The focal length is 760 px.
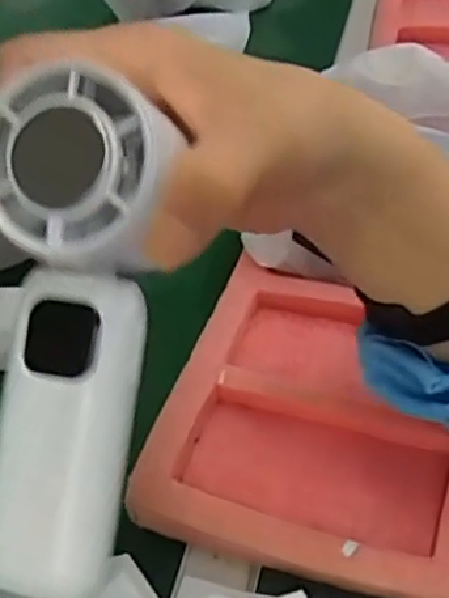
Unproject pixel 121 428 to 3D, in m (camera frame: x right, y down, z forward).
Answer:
(-0.031, 0.039, 0.227)

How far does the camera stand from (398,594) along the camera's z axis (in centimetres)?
35.4

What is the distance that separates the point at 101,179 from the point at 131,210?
0.038ft

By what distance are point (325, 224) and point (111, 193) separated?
4.12 inches

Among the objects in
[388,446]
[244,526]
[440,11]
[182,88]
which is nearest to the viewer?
[182,88]

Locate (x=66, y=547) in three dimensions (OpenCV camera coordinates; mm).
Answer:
(-46, 73, 218)

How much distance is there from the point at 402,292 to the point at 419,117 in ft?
0.97

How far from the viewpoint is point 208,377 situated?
43.9 centimetres

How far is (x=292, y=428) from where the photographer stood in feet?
1.41

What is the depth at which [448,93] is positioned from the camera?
0.57 metres

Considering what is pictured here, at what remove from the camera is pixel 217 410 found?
0.44 m

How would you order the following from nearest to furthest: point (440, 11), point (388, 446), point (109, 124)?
point (109, 124), point (388, 446), point (440, 11)

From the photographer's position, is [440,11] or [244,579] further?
[440,11]

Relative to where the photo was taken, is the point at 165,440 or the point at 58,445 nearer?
the point at 58,445

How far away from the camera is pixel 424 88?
567 millimetres

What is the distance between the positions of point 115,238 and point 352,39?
925mm

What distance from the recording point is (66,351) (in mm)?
224

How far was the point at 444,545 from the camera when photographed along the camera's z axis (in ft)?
1.19

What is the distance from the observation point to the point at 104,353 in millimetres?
223

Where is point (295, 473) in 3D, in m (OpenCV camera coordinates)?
(0.039, 0.095, 0.409)

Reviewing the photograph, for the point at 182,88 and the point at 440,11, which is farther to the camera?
the point at 440,11

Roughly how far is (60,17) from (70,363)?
3.345ft

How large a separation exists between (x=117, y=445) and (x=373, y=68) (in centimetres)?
42.7
